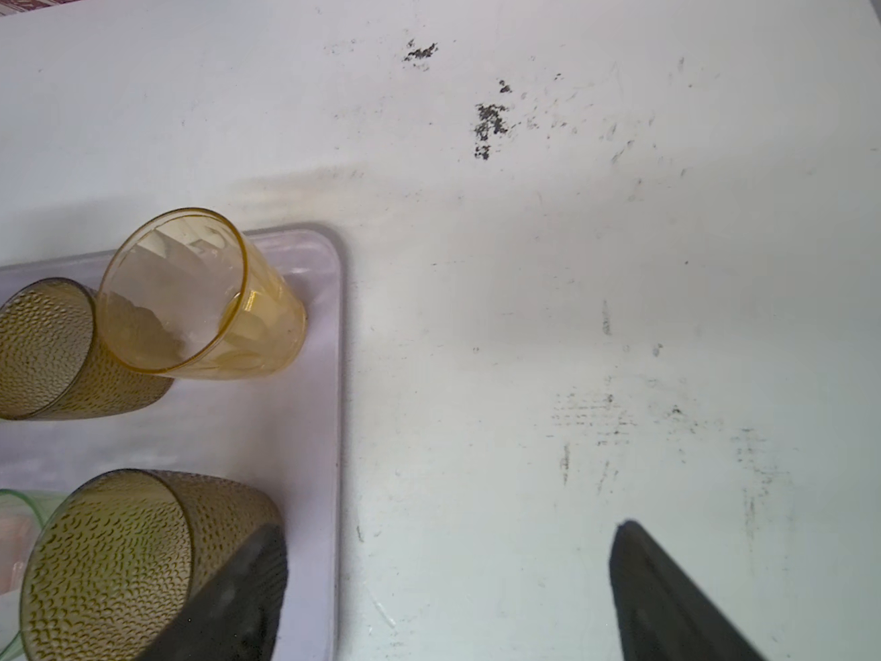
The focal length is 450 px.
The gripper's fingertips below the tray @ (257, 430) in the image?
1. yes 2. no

1. yes

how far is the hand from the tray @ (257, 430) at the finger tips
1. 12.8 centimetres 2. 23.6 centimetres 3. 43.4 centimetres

2. 23.6 centimetres

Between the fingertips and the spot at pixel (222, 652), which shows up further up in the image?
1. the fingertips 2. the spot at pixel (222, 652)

1. the fingertips

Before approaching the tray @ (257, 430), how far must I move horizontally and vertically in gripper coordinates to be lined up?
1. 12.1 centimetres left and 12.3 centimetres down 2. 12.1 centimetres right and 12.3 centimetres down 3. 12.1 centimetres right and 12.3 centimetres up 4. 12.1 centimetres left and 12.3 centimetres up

1. 12.1 centimetres left and 12.3 centimetres down

